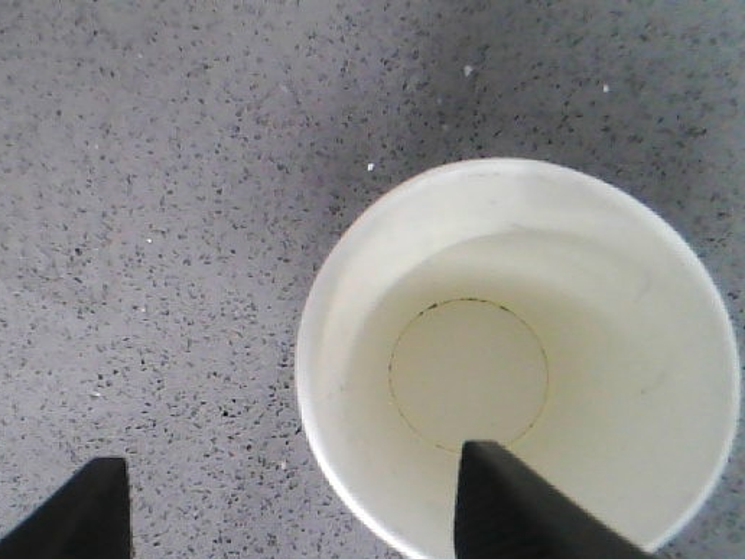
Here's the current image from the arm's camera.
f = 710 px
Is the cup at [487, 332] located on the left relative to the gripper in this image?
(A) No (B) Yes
(A)
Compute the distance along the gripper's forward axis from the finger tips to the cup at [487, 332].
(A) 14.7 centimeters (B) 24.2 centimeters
(A)
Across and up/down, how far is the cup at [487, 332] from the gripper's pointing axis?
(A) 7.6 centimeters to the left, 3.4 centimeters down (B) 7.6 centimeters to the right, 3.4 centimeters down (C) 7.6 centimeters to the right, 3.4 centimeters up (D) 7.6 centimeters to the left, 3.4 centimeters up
(B)
